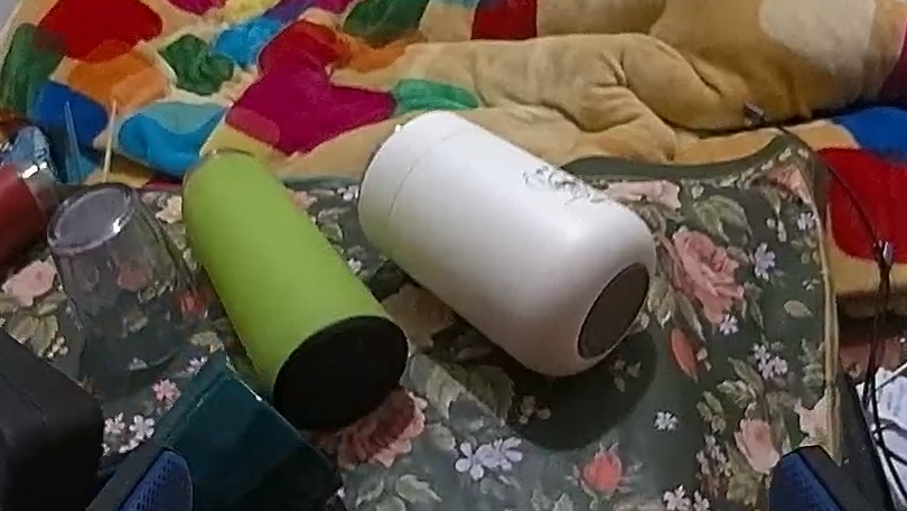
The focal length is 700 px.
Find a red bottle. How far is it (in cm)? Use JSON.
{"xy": [0, 214], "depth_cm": 39.5}
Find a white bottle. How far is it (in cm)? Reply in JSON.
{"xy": [516, 244], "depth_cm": 28.4}
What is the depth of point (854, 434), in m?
0.445
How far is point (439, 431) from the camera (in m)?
0.306
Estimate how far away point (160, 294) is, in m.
0.333
